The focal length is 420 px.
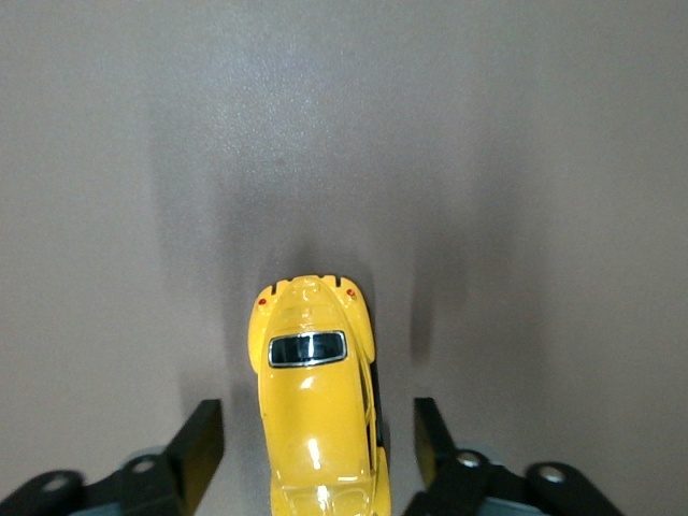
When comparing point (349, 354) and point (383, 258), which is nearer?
point (349, 354)

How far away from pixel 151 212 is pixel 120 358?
0.209 ft

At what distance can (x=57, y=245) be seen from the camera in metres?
0.17

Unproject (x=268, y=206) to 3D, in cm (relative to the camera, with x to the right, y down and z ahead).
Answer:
(-3.2, -2.1, 16.8)

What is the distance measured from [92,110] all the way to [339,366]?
0.14 metres

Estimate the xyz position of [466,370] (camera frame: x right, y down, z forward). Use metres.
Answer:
(0.051, 0.048, 0.179)

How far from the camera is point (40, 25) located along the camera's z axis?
157 mm

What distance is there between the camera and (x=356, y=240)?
0.17 m

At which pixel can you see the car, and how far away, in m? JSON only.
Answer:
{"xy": [318, 403], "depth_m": 0.143}

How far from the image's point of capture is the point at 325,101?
16.3cm

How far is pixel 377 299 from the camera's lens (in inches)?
6.84

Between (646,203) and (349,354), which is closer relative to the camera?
(349,354)

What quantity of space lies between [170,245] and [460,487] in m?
0.14

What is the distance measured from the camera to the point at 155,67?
160mm

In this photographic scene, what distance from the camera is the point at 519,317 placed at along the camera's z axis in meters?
0.18

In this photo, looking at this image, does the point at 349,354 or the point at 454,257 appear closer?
the point at 349,354

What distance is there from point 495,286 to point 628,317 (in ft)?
0.20

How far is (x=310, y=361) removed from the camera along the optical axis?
14.3 centimetres
